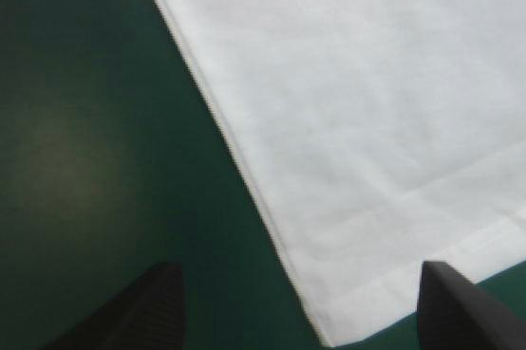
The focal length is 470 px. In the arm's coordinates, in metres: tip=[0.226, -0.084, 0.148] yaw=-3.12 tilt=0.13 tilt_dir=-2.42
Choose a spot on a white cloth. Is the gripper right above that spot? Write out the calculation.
White cloth: pixel (408, 109)
Going straight down, the gripper lands at: (282, 191)
Error right in the picture ≈ 0.054 m
Error up in the picture ≈ 0.033 m
Picture right, in the arm's axes = (cos(yaw), sin(yaw)) = (cos(-3.12), sin(-3.12)) = (-1.000, -0.022)
Picture up, in the arm's axes = (-sin(yaw), cos(yaw)) = (0.022, -1.000)
Move = error right * picture right + error up * picture up = 0.054 * (-1.000, -0.022) + 0.033 * (0.022, -1.000) = (-0.053, -0.034) m
New position = tip + move = (0.226, -0.084) + (-0.053, -0.034) = (0.173, -0.118) m
Length of the move = sqrt((-0.053)^2 + (-0.034)^2) = 0.063 m
Lined up (within 0.02 m)? 0.063 >= 0.02, so no
